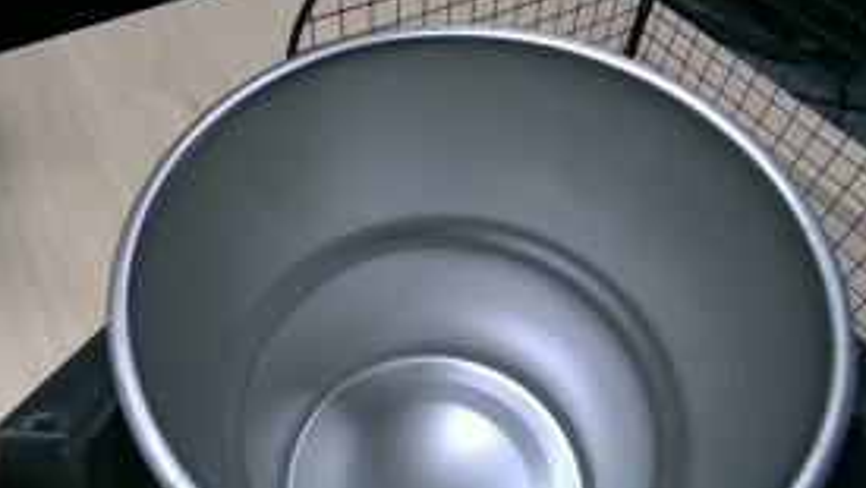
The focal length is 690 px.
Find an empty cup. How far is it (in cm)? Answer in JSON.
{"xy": [473, 382], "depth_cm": 12.1}
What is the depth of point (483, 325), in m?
0.12
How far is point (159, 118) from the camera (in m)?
0.43
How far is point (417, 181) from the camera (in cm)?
9.9
